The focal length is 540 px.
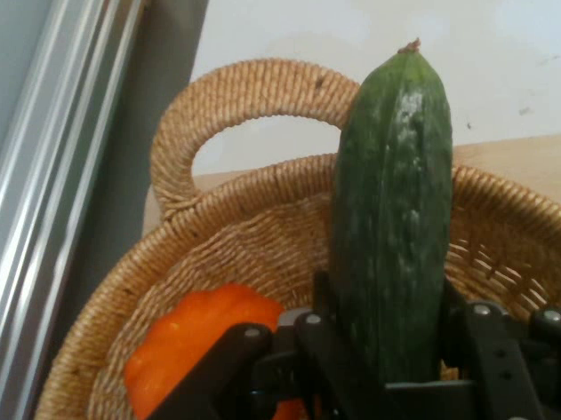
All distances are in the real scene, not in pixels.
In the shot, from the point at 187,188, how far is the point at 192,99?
0.139 feet

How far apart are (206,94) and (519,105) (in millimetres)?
188

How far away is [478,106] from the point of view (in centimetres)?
30.6

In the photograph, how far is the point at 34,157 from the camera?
46.2cm

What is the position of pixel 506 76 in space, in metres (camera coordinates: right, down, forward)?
(0.127, -0.075, 0.306)

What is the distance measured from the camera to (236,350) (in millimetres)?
129

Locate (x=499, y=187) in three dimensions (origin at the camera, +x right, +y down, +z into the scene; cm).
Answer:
(8.1, -0.8, 20.0)

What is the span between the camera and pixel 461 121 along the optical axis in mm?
307

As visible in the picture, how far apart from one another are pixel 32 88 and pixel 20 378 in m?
0.251

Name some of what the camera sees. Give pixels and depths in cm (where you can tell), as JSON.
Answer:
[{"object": "cucumber", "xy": [394, 227]}, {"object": "orange vegetable", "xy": [199, 339], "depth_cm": 22.9}, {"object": "basket wall", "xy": [261, 187], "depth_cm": 23.3}]

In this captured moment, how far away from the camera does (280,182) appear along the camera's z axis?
0.759 feet

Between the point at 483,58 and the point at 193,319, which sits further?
the point at 483,58

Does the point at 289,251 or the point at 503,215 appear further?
the point at 289,251

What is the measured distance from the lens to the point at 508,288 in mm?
237

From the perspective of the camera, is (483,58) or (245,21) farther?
(245,21)

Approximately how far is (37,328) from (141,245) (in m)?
0.273

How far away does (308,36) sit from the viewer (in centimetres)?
36.1

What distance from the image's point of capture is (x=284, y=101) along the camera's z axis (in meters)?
0.193
